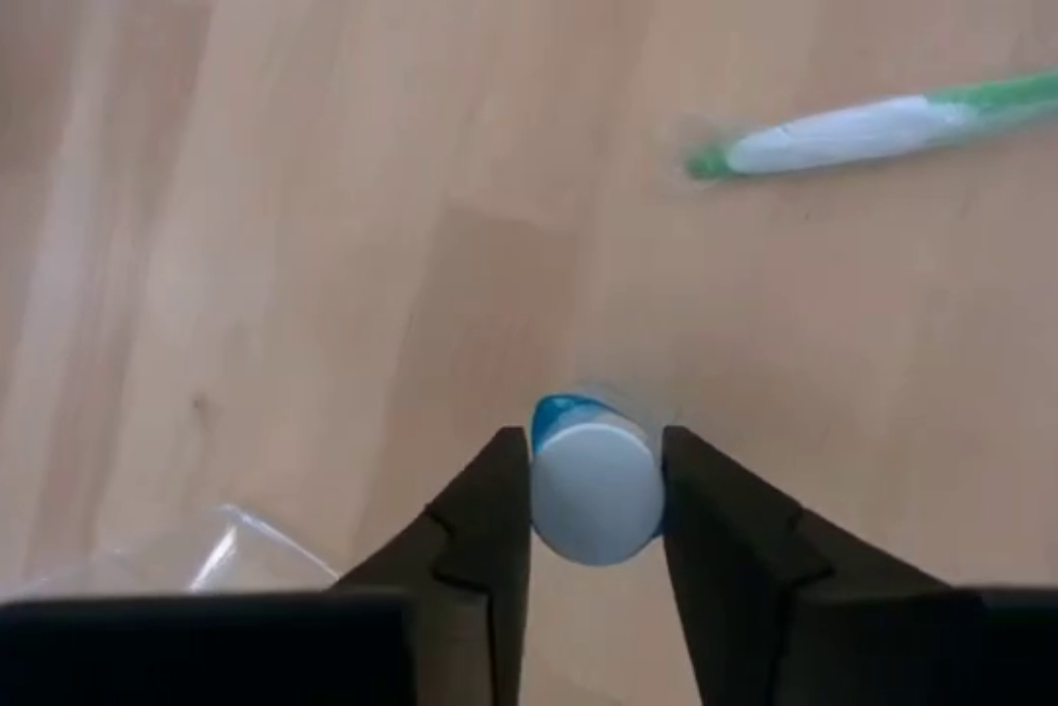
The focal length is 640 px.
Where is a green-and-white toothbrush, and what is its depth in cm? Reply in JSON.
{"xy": [898, 126], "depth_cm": 16.3}
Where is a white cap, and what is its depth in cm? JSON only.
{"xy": [596, 483], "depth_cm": 9.8}
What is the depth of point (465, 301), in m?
0.19
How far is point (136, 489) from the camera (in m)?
0.22
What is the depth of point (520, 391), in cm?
19.1
